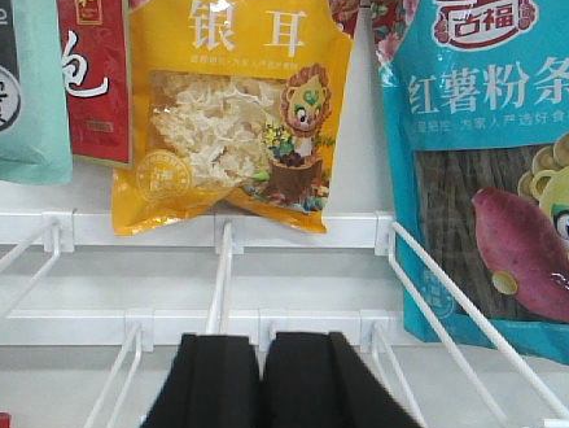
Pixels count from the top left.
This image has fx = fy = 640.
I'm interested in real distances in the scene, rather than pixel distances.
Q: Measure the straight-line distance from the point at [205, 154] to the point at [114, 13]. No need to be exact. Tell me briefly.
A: Approximately 12 cm.
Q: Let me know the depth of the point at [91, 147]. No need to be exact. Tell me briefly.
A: I'd say 48 cm.
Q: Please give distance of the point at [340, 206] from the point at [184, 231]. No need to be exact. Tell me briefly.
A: Best guess: 14 cm.
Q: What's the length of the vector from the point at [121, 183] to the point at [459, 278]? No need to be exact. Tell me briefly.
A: approx 28 cm
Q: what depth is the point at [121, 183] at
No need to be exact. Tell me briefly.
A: Somewhere near 49 cm.
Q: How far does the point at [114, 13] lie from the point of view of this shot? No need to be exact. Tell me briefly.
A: The point at [114, 13] sits about 44 cm away.
